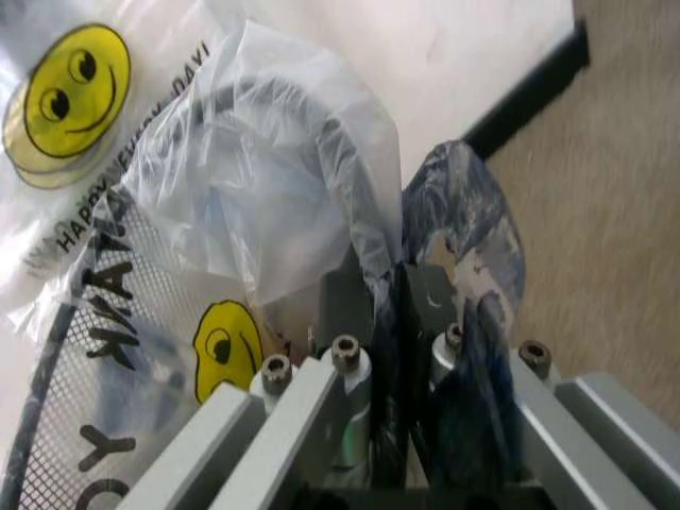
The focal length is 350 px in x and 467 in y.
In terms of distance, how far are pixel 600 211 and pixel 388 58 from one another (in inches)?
10.67

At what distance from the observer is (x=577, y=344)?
1.073 feet

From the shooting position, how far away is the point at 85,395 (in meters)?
0.191

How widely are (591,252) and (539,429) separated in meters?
0.377

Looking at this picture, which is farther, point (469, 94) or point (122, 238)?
point (469, 94)

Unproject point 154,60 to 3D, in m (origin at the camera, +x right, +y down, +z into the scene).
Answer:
(-0.168, -0.136, 0.316)

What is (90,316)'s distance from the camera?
0.198 m

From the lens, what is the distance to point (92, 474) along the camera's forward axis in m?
0.185

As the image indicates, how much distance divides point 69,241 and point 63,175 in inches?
2.02

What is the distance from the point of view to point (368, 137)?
0.379 ft

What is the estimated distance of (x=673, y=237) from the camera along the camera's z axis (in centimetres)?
32.1

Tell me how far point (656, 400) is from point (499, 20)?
348 millimetres

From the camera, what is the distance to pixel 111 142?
0.331 m

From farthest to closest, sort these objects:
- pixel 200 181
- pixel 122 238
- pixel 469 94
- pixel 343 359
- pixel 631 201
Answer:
pixel 469 94
pixel 631 201
pixel 122 238
pixel 200 181
pixel 343 359

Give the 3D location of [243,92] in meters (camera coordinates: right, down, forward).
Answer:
(-0.039, -0.051, 0.143)

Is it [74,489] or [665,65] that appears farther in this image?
[665,65]

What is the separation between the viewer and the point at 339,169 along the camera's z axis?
114 millimetres

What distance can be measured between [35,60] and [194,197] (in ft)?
0.782

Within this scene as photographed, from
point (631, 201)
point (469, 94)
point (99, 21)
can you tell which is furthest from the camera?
point (469, 94)

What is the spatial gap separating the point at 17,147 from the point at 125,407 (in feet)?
0.781

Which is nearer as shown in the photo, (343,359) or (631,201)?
(343,359)

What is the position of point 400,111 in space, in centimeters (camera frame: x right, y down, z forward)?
(8.2, -14.0, 44.2)

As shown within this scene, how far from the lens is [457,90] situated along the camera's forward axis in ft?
1.479
